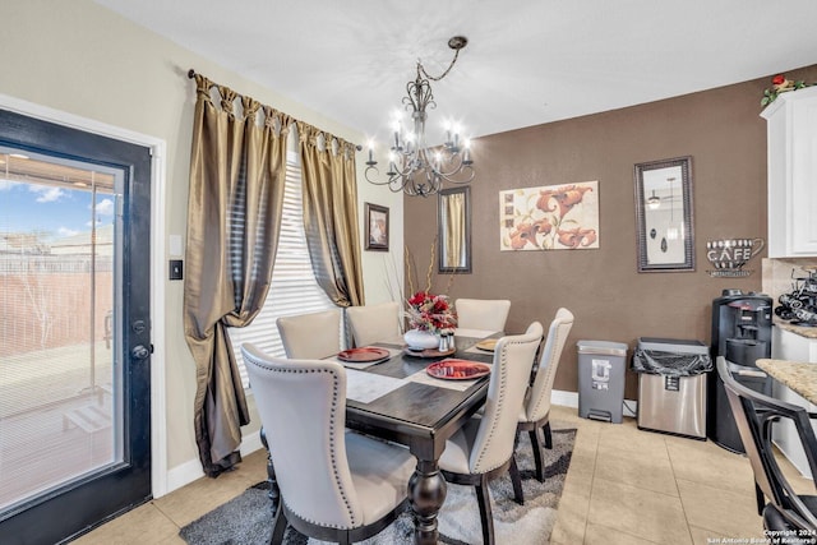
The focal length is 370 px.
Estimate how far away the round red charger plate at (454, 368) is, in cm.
189.3
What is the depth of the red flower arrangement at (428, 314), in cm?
227.7
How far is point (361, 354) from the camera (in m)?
2.22
